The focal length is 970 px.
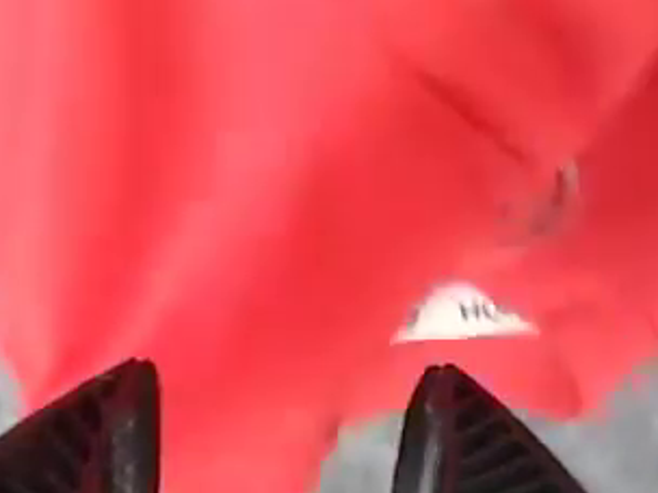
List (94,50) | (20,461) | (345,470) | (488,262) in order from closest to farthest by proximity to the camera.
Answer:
(20,461) < (94,50) < (488,262) < (345,470)

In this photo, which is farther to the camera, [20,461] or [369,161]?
[369,161]

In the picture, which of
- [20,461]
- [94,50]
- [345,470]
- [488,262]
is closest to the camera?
[20,461]

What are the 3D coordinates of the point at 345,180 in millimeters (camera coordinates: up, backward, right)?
(11, -162, 3)

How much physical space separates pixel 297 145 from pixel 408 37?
0.025 meters

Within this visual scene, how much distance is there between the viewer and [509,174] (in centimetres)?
16.4

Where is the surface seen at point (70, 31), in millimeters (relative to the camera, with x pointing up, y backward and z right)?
(33, -148, -40)

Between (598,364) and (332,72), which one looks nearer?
(332,72)

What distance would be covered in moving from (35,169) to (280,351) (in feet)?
0.178

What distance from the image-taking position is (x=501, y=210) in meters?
0.167

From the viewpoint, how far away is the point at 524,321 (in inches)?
6.97

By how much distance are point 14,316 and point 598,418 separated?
112 mm

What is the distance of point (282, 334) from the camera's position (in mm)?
175

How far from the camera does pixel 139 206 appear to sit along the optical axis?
0.537 ft

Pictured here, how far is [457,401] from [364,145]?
0.052 meters

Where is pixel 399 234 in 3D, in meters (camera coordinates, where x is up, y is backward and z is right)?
(0.002, -0.166, 0.012)

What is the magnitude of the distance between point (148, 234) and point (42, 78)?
0.106 ft

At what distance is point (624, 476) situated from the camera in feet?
0.664

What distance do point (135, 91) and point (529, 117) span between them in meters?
0.063

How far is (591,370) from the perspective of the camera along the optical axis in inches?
7.21

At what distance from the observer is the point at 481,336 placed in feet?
0.585

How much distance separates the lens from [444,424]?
0.391 feet
